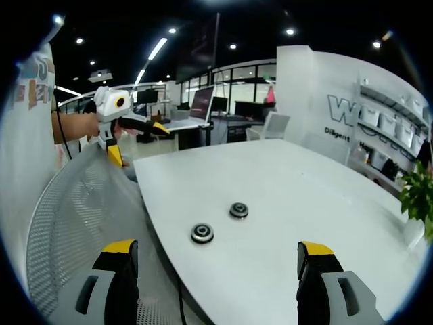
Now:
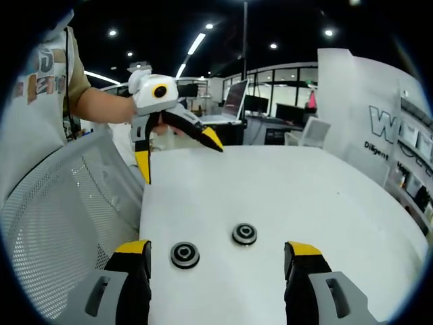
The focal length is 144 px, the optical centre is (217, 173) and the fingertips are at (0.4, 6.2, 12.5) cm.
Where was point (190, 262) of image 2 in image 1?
[208, 237]
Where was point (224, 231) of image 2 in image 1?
[223, 211]
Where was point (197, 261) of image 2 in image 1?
[213, 237]
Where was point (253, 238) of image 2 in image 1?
[246, 212]
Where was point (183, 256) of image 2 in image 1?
[201, 233]
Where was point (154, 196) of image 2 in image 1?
[152, 193]
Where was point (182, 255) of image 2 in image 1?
[201, 232]
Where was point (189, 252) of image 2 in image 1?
[206, 230]
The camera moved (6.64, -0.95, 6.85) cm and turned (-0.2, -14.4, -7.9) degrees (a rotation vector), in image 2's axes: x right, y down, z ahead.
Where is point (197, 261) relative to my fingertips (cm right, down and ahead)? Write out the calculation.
Same point in image 1: (213, 237)
Lens distortion: large, but it mostly cancels out here
With the camera's turn undone = (213, 237) rotated by (0.2, 14.4, 7.9) degrees = (241, 239)
Disparity in x = 241 − 197 = 44 px
Pixels from centre = 241 − 217 = 24 px
Depth = (focal length × move right − pixels from centre × move ahead) / disparity = (144 × 6.64 − 24 × 6.85) / 44 = (956.16 − 164.4) / 44 = 791.76 / 44 = 18.0 cm
Right of the camera ≈ -2.9 cm
Down from the camera ≈ 12.9 cm
Offset = (right, down, depth) − fingertips = (-2.9, 12.9, 18.0) − (0.4, 6.2, 12.5) = (-3.3, 6.7, 5.5) cm
Between the fingers? no
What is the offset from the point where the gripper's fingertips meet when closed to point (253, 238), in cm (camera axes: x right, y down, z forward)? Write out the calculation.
Same point in image 1: (246, 212)
Lens distortion: too large to triangulate
Depth by eye ≈ 21.2 cm
Right of the camera ≈ 5.8 cm
Down from the camera ≈ 10.6 cm
Offset = (right, down, depth) − fingertips = (5.8, 10.6, 21.2) − (0.4, 6.2, 12.5) = (5.4, 4.4, 8.7) cm
Between the fingers? no
